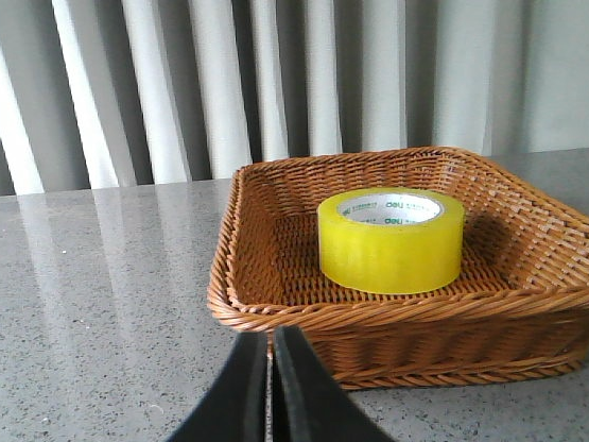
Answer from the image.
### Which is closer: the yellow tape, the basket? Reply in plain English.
Should be the basket.

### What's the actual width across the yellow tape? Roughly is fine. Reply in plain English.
It measures about 10 cm.

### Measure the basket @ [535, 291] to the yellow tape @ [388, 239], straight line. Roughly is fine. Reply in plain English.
About 11 cm, straight-line.

